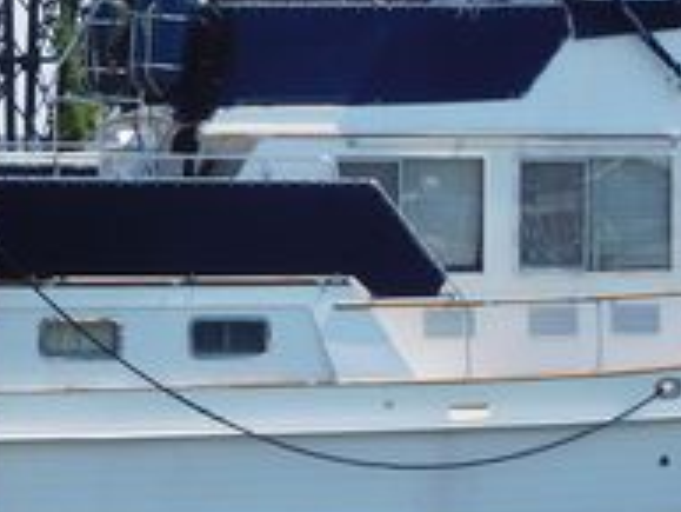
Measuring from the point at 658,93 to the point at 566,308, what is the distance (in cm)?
151

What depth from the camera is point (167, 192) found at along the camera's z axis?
602 inches

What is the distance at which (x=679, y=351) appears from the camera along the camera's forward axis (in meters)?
16.0

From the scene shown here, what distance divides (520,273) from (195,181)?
222 centimetres

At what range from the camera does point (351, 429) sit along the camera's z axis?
1529 cm

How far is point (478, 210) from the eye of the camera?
639 inches

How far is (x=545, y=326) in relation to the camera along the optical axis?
15.9 metres

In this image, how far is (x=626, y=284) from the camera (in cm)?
1626

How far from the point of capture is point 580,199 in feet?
53.5

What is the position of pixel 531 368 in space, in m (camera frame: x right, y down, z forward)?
(1.13, 0.67, 15.79)

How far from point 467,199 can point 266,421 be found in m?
2.04

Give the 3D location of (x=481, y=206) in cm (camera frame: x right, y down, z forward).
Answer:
(86, -30, 1624)

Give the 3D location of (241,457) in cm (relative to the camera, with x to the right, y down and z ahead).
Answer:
(-56, 114, 1526)

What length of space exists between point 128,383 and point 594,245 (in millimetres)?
3061

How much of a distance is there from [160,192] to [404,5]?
2104 mm

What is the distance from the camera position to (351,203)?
15465 mm

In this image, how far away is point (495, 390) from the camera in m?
15.4

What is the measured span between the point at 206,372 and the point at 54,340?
2.87 ft
